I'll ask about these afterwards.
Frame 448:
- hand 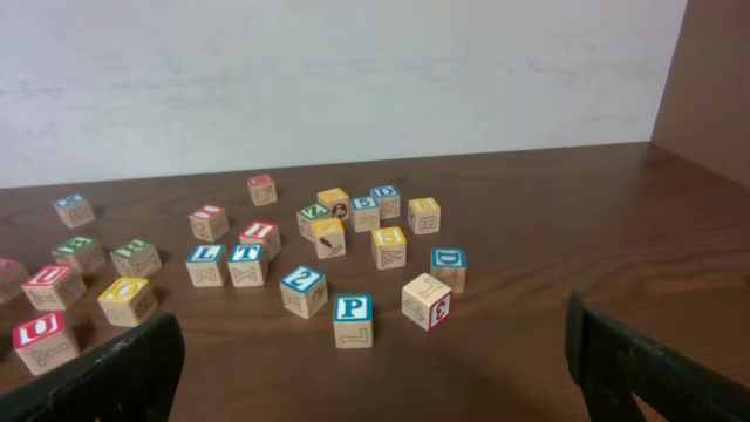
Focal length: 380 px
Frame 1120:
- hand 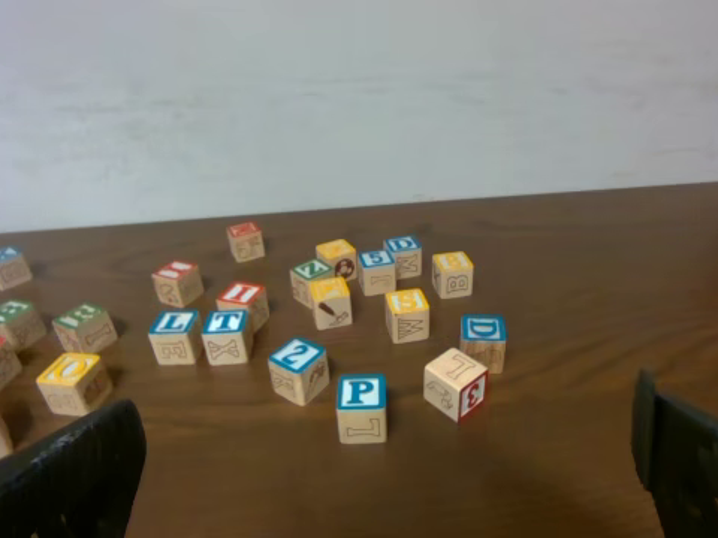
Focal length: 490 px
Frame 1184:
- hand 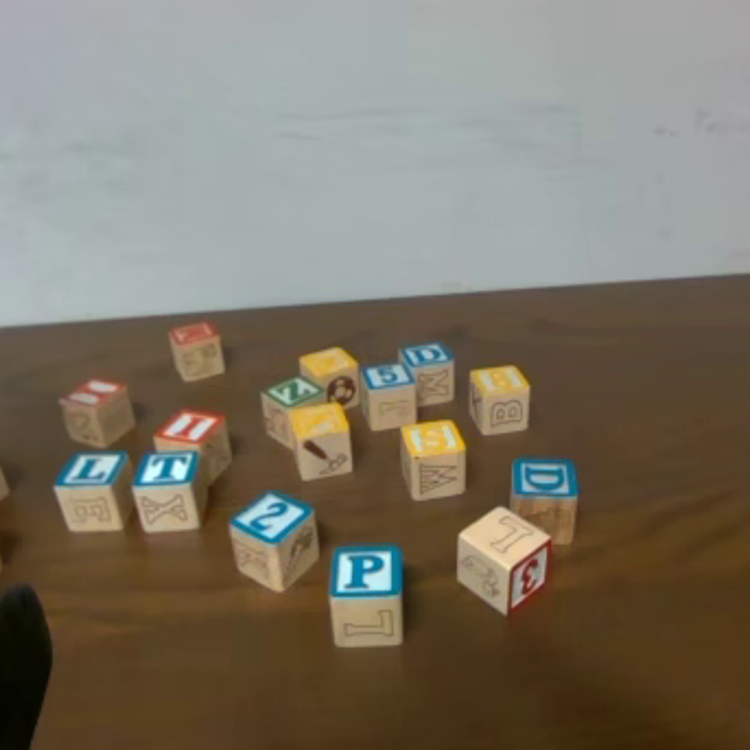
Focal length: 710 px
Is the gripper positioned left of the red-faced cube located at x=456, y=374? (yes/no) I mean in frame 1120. yes
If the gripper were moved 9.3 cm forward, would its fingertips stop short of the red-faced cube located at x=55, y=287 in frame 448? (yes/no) yes
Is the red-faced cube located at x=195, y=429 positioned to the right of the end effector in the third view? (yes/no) no
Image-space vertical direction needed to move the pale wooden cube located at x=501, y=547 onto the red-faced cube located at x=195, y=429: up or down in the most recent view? up
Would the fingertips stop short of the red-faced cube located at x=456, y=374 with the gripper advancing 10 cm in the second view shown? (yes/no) yes
